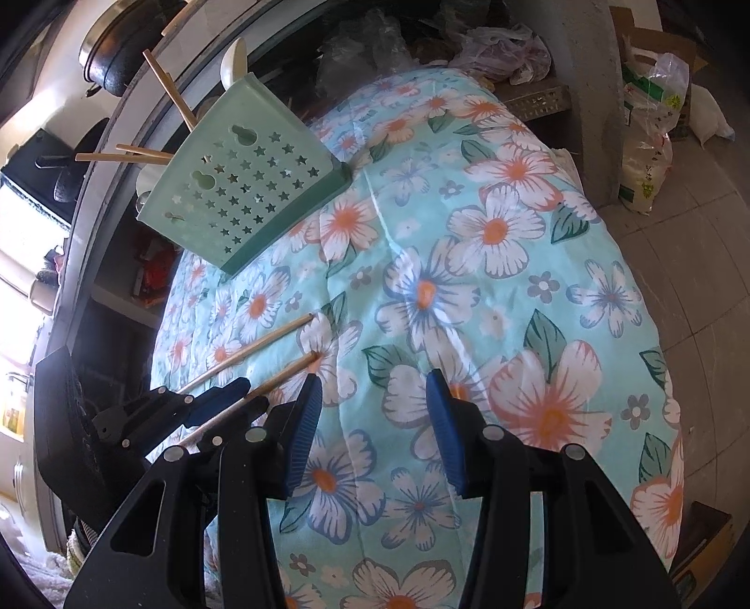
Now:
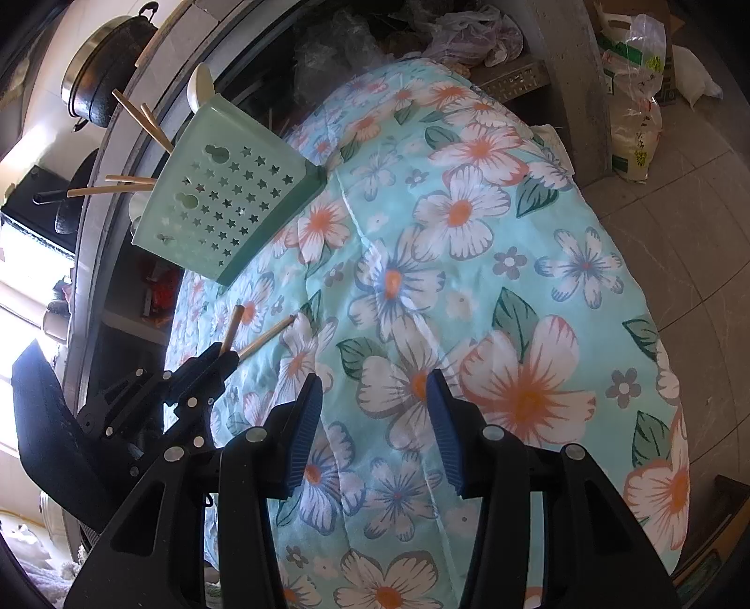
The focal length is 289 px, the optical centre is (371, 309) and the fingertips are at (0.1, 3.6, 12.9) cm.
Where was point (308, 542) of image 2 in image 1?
[316, 550]
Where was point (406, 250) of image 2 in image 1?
[440, 261]
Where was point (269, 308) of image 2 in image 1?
[283, 303]
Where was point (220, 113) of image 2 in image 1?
[254, 93]
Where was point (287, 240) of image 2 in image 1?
[307, 234]
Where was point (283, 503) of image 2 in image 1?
[288, 509]
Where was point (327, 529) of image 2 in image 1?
[341, 538]
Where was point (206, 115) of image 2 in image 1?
[239, 93]
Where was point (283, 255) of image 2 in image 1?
[302, 249]
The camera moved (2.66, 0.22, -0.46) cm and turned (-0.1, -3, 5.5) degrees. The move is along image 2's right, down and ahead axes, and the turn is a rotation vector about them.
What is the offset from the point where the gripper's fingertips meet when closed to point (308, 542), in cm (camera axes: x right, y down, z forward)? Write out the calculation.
In image 1: (316, 550)
Lens distortion: too large to triangulate
Depth by eye ≈ 13.1 cm
Right of the camera ≈ -3.9 cm
Down from the camera ≈ 14.3 cm
Offset = (right, down, depth) - fingertips = (-3.9, 14.3, 13.1) - (0.1, 3.6, 12.9) = (-4.0, 10.7, 0.2) cm
Is that point where the fingertips would close? no
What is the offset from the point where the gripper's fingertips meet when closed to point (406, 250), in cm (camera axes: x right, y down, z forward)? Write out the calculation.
In image 1: (440, 261)
Lens distortion: small
With the camera's turn undone = (440, 261) rotated by (0.1, 3, -5.5) degrees = (451, 253)
Parallax in x = 451 - 406 = 45 px
Pixels from centre = 451 - 371 = 80 px
Depth = (focal length × move right - pixels from centre × move ahead) / parallax = (289 × 2.66 - 80 × (-0.46)) / 45 = (768.74 - (-36.8)) / 45 = 805.54 / 45 = 17.9 cm
Right of the camera = (x - centre x) × depth / focal length = (406 - 371) × 17.9 / 289 = 2.2 cm
Down from the camera = (y - centre y) × depth / focal length = (250 - 309) × 17.9 / 289 = -3.7 cm
Offset = (right, down, depth) - fingertips = (2.2, -3.7, 17.9) - (0.1, 3.6, 12.9) = (2.1, -7.3, 5.0) cm
Is that point where the fingertips would close? no
